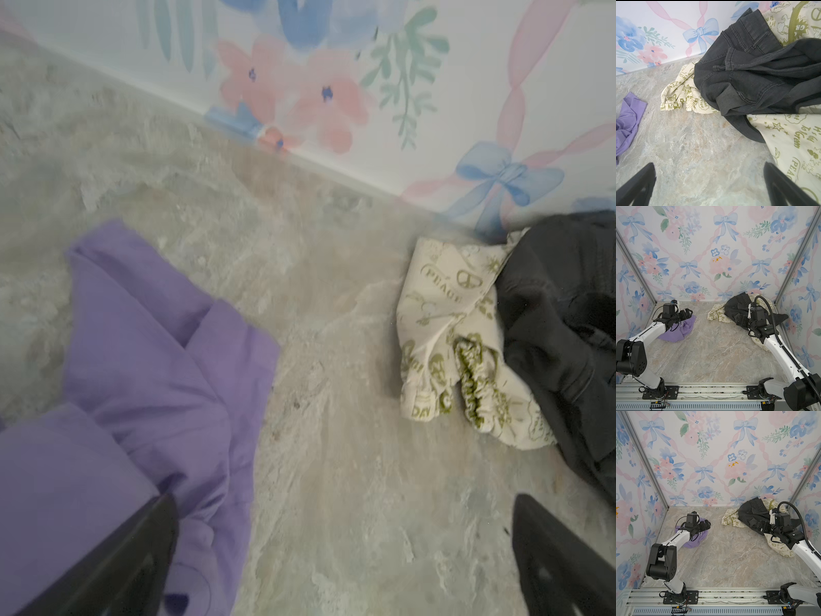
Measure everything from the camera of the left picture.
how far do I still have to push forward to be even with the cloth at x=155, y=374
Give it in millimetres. Around 112 mm to go.
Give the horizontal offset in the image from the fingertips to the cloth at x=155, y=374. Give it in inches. Best guess: 4.4 in left.
